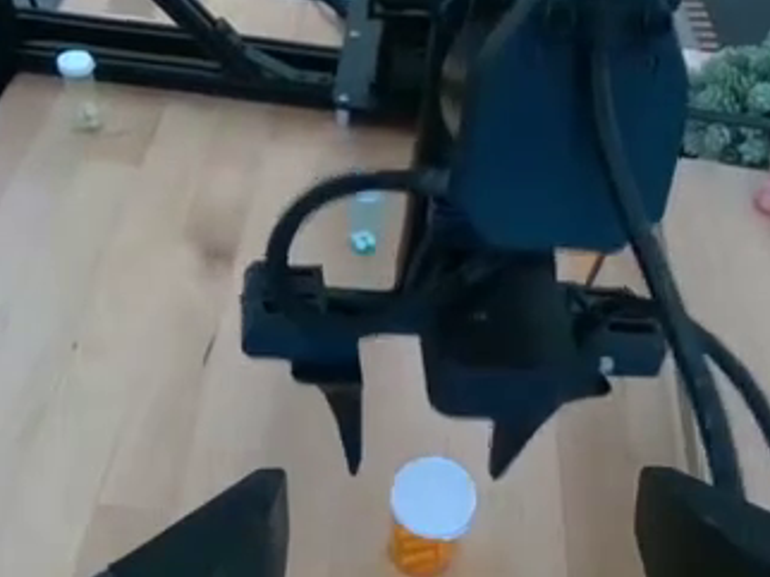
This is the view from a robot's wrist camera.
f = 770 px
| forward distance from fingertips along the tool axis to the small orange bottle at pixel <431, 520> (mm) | 252 |
